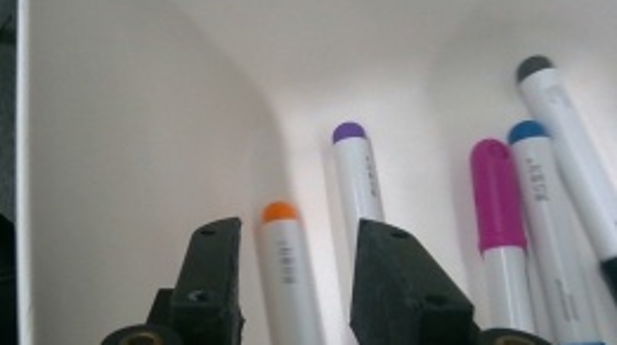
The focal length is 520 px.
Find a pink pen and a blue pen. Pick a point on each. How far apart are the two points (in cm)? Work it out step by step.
Pink pen: pixel (492, 171), depth ≈ 20.0 cm
Blue pen: pixel (549, 223), depth ≈ 19.1 cm
Difference across the image ≈ 2.7 cm
Depth difference = 20.0 - 19.1 = 0.9 cm
Distance = sqrt(difference across the image^2 + depth difference^2) = sqrt(2.7^2 + 0.9^2) = 2.8 cm
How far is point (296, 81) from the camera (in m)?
0.22
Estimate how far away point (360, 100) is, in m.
0.23
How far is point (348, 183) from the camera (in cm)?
21.7
